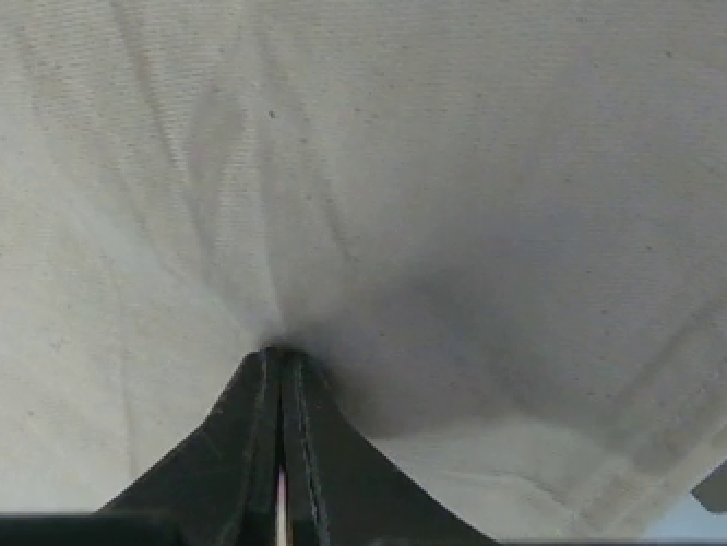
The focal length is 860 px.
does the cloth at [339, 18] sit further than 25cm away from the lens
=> no
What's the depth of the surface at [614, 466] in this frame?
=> around 14.1cm
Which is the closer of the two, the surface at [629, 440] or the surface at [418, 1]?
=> the surface at [418, 1]
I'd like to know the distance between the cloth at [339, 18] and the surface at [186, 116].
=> around 2.7cm
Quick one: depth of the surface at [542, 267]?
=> around 12.2cm
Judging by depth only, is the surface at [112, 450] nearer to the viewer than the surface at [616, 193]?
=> no
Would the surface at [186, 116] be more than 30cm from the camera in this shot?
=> no
